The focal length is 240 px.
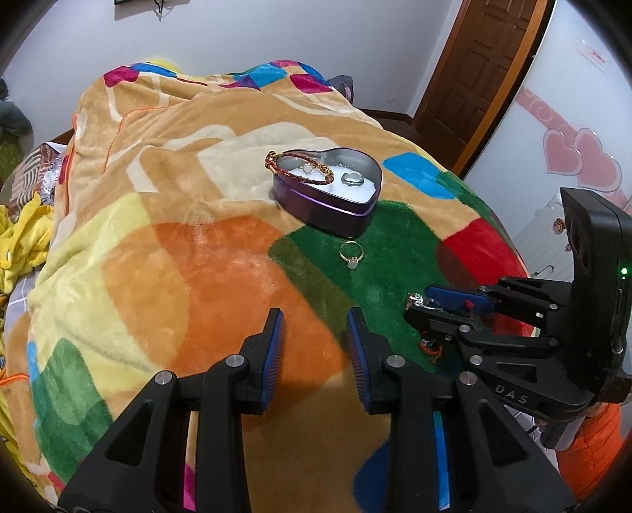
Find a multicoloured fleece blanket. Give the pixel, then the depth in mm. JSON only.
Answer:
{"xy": [177, 276], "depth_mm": 116}

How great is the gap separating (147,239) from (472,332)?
0.694 feet

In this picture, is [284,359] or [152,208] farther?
[152,208]

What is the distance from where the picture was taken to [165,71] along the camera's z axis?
1.395 feet

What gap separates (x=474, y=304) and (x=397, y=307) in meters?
0.061

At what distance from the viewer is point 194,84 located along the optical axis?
404 millimetres

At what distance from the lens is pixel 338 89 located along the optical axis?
1.218m

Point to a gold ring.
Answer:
(351, 254)

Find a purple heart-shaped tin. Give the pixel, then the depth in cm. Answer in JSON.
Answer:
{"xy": [331, 208], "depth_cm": 18.1}

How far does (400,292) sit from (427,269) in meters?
0.039

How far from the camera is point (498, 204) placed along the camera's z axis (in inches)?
36.59

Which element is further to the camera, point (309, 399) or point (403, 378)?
point (309, 399)

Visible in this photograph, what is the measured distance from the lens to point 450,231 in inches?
8.64

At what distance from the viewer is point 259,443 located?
0.286ft

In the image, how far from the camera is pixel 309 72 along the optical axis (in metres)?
0.615

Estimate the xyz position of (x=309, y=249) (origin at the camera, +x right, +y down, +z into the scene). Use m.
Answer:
(-0.005, -0.004, 0.186)

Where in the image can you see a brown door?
[474,66]

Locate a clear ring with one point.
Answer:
(353,180)

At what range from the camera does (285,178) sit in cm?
18.9

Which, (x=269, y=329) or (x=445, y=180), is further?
(x=445, y=180)

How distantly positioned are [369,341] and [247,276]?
7.9 cm

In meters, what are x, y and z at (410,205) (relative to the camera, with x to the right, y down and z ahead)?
(0.093, -0.048, 0.224)

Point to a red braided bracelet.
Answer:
[300, 173]
